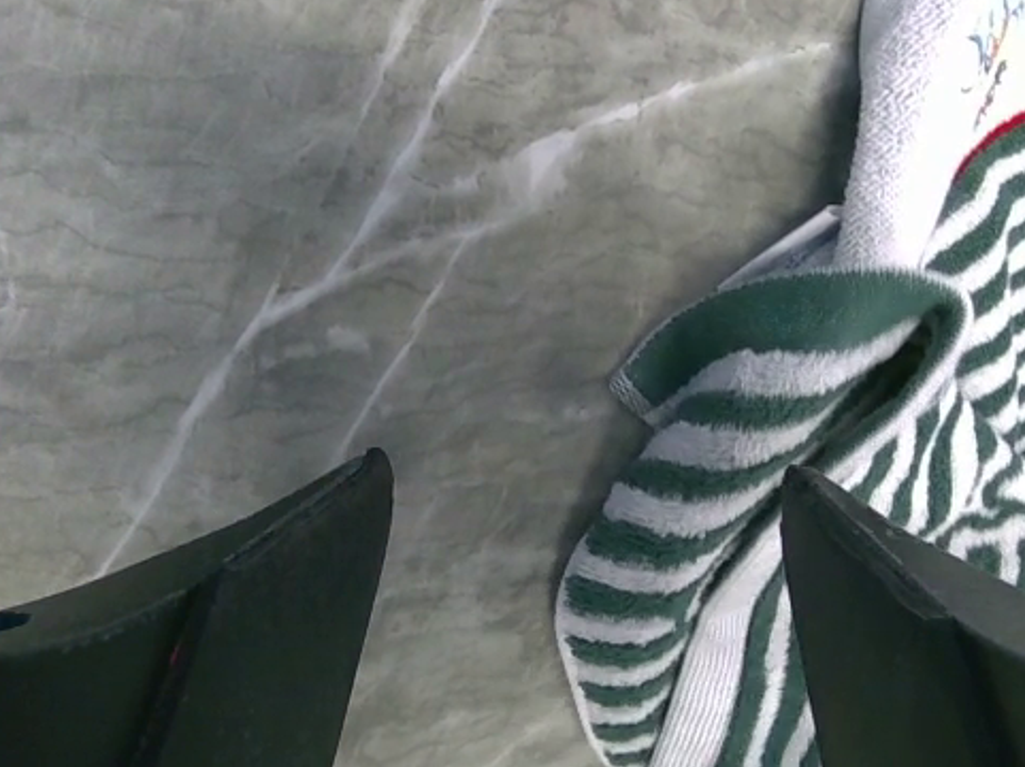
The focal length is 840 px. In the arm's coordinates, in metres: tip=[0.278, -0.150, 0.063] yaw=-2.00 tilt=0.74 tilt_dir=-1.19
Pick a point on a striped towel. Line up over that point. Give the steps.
Striped towel: at (1011, 354)
Going straight down, the gripper lands at: (471, 387)
Offset right in the image ≈ 0.168 m
Offset up in the image ≈ -0.014 m, after correcting for the viewing angle (in raw pixels, the point is above the landing spot)
Image right, in the arm's axes = (cos(yaw), sin(yaw)) = (cos(-2.00), sin(-2.00)) = (-0.416, -0.909)
Image up, in the arm's axes = (-sin(yaw), cos(yaw)) = (0.909, -0.416)
Move = offset right · image right + offset up · image up = 0.168 · (-0.416, -0.909) + (-0.014) · (0.909, -0.416) = (-0.083, -0.147) m
New position = tip + move = (0.278, -0.150) + (-0.083, -0.147) = (0.195, -0.297) m
Distance to move = √((-0.083)² + (-0.147)²) = 0.169 m
Lined up already (within 0.02 m)? 0.169 ≥ 0.02, so no
